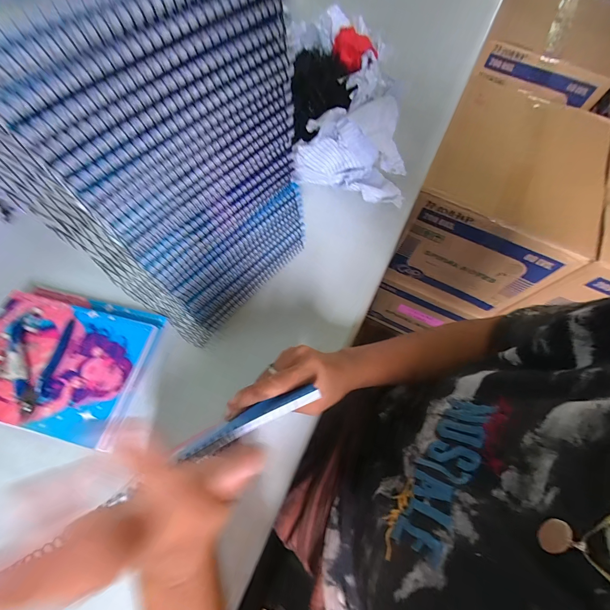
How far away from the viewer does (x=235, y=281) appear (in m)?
0.39

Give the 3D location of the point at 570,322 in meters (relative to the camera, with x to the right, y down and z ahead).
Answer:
(0.200, 0.013, 0.223)

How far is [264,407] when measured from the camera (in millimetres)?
240

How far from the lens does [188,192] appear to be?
25.3 centimetres

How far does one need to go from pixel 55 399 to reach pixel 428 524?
15.87 inches

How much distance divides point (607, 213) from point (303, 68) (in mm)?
660

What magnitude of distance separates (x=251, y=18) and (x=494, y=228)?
55.0 cm

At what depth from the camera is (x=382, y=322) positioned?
1.10 metres

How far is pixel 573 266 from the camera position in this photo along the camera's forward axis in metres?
0.55

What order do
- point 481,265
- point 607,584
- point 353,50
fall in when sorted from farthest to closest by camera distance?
point 481,265, point 353,50, point 607,584

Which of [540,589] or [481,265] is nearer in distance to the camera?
[540,589]

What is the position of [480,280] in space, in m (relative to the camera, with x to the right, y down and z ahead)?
(0.411, -0.057, 0.694)

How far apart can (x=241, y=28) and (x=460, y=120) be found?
67.1 cm

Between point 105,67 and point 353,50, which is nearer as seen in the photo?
point 105,67

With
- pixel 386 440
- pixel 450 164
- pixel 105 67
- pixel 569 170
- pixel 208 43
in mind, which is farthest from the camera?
pixel 569 170

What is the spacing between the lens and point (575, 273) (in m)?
0.56

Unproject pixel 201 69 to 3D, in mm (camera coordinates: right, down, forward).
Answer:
(-67, -153, 193)

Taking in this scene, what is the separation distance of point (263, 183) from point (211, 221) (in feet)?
0.23

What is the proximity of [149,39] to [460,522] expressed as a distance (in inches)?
13.40

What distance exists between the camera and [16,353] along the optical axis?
1.157ft

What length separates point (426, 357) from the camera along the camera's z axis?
33.0 centimetres

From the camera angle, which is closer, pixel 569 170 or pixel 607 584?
pixel 607 584

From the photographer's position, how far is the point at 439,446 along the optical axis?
25.6 cm
